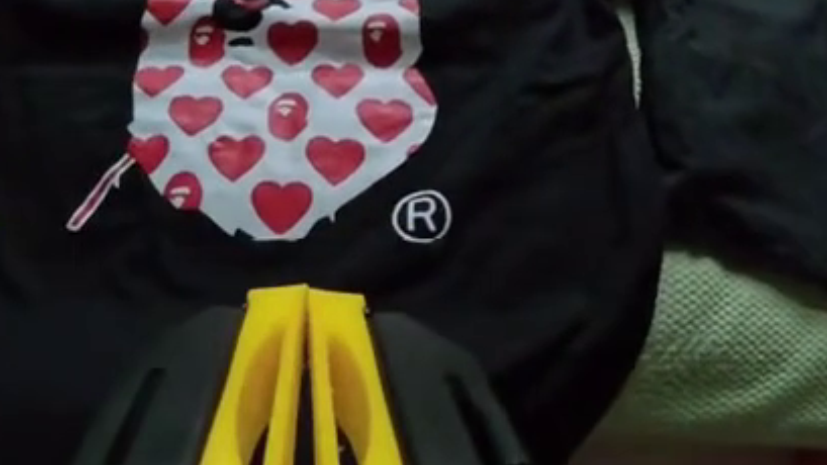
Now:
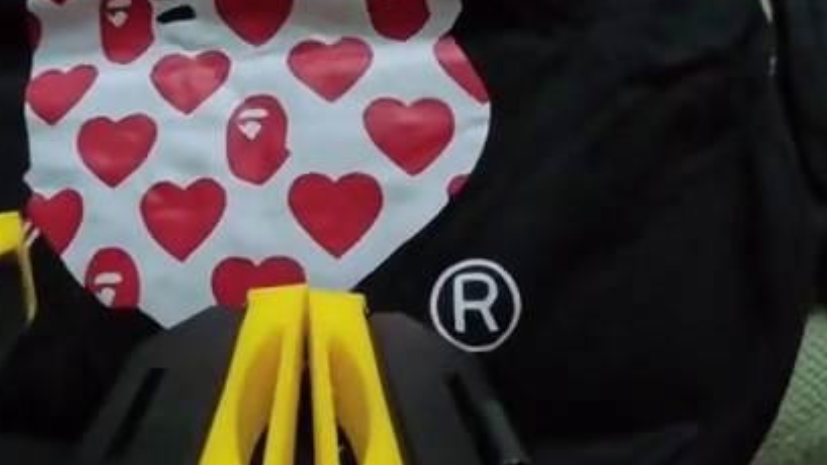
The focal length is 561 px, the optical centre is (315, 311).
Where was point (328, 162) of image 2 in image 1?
[332, 131]
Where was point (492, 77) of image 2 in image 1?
[438, 90]
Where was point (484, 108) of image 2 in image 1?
[432, 107]
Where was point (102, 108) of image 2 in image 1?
[187, 90]
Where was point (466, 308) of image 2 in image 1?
[415, 216]
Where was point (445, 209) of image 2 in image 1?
[405, 163]
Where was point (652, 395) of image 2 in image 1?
[547, 287]
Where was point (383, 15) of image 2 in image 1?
[372, 51]
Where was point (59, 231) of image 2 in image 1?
[150, 160]
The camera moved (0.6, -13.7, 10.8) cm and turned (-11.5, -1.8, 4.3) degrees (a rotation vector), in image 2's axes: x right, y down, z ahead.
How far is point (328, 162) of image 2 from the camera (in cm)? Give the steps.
In image 1: (332, 131)
Lens distortion: small
With the camera's turn undone = (332, 131) rotated by (11.5, 1.8, -4.3) degrees = (333, -5)
Disparity in y = -5 - 162 = -167 px
Pixels from centre = -5 - 311 = -316 px
Depth = (focal length · move down - pixels from centre · move ahead) / disparity = (561 · (-13.7) - (-316) · 10.8) / (-167) = (-7685.7 - (-3412.8)) / (-167) = -4272.9 / (-167) = 25.6 cm
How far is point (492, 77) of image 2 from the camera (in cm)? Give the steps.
In image 1: (438, 90)
Lens distortion: too large to triangulate
Depth ≈ 24.5 cm
